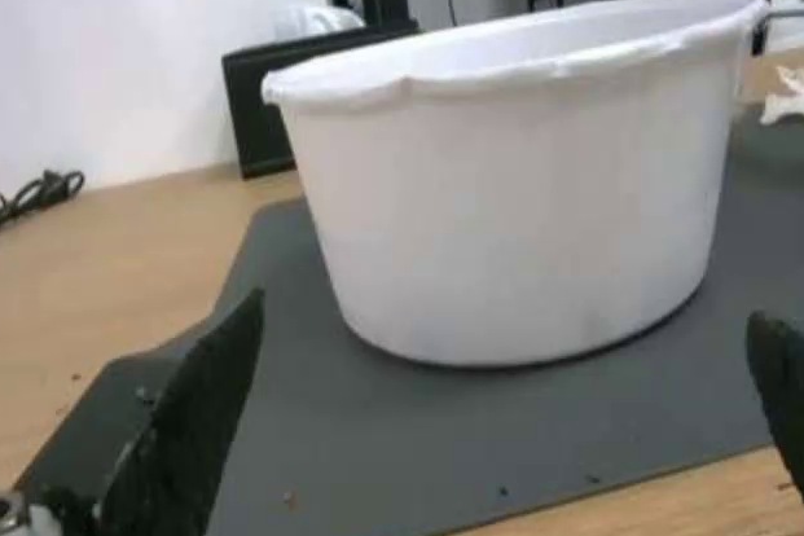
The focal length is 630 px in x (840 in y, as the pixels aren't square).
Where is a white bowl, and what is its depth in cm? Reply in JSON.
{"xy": [519, 172], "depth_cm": 21.7}
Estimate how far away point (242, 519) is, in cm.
21.4
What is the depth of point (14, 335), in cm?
39.0
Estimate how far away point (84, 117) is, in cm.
72.9
